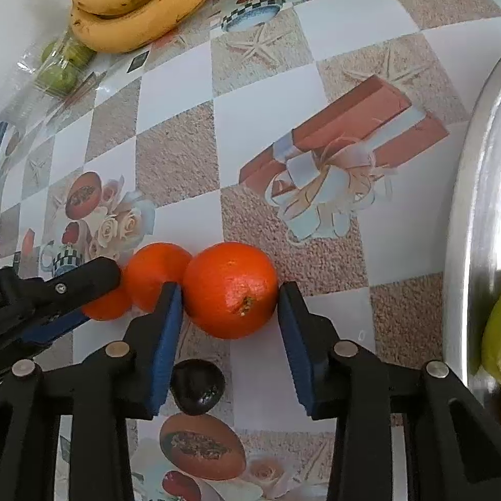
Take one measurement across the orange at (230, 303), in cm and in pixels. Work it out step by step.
Real size ≈ 3.8 cm
Edge pixels: (230, 242), (230, 338)
Apparent size = 338 − 242 = 96 px
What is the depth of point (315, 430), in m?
0.106
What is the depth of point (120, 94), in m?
0.252
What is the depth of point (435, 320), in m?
0.097
